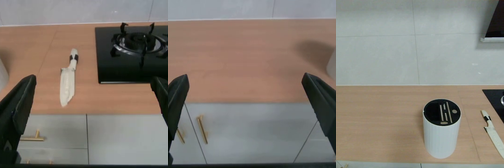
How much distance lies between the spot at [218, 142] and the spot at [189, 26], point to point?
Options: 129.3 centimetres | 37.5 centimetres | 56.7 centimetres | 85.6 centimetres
56.7 centimetres
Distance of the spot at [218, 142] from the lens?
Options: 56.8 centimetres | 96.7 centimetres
56.8 centimetres
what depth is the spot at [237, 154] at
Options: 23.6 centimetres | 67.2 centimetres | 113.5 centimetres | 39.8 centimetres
67.2 centimetres
